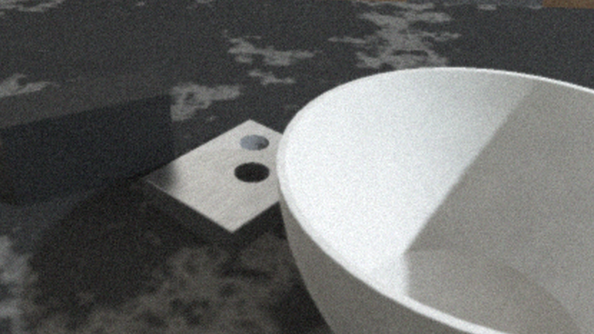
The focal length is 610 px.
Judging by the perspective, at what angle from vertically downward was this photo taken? roughly 56°
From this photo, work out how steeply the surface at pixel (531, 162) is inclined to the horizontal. roughly 68°
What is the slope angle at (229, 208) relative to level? roughly 0°
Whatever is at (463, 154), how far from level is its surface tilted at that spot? roughly 68°
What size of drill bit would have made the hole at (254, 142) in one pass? roughly 0.017 meters
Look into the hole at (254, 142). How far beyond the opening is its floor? roughly 0.005 meters
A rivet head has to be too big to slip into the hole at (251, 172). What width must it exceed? roughly 0.019 meters
